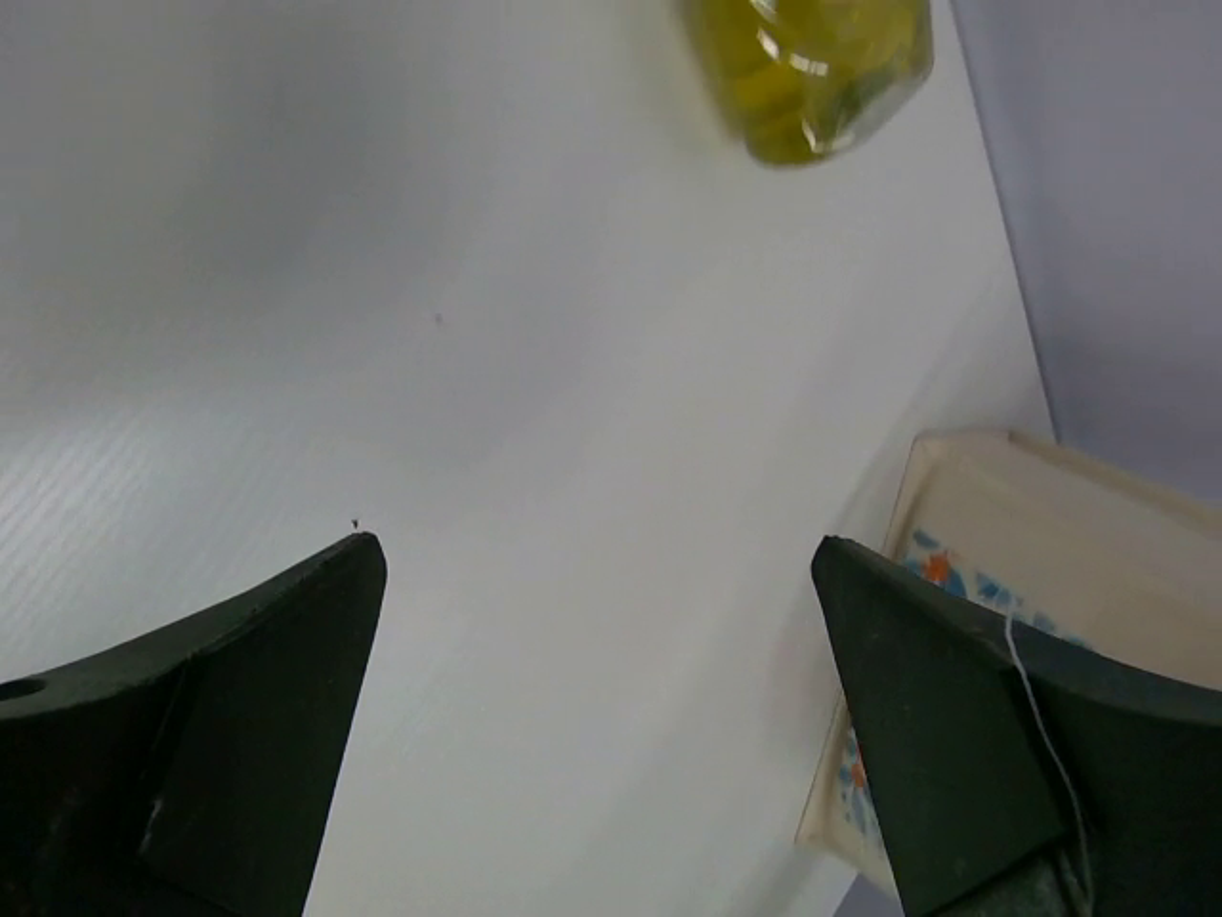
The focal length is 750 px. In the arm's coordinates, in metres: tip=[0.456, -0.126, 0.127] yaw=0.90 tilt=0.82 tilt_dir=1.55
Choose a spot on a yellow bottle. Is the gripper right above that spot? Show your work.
Yellow bottle: pixel (808, 75)
Going straight down, the gripper lands at: (366, 412)
Gap right in the picture ≈ 0.149 m
Gap up in the picture ≈ 0.100 m
Picture right, in the arm's axes = (cos(yaw), sin(yaw)) = (cos(0.90), sin(0.90)) = (0.622, 0.783)
Picture up, in the arm's axes = (-sin(yaw), cos(yaw)) = (-0.783, 0.622)
Move = gap right * picture right + gap up * picture up = 0.149 * (0.622, 0.783) + 0.100 * (-0.783, 0.622) = (0.014, 0.179) m
New position = tip + move = (0.456, -0.126) + (0.014, 0.179) = (0.470, 0.053) m
Distance to move = sqrt(0.014^2 + 0.179^2) = 0.180 m
Lined up (within 0.02 m)? 0.180 >= 0.02, so no
